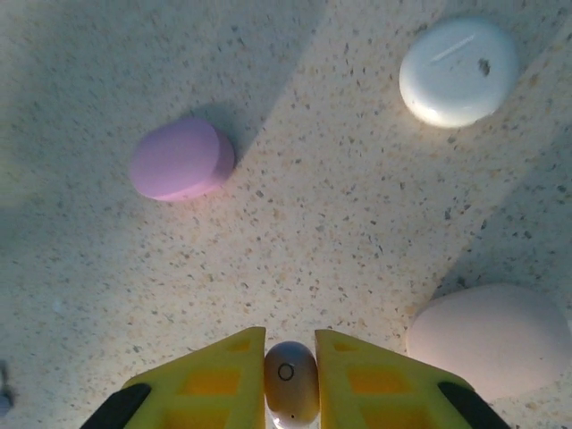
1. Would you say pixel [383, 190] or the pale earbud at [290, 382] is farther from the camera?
pixel [383, 190]
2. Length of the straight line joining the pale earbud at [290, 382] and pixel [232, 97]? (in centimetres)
17.0
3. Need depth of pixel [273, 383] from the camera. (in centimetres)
9.0
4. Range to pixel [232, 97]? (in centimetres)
21.0
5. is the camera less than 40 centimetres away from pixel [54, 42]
yes
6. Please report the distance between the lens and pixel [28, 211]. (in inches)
10.1
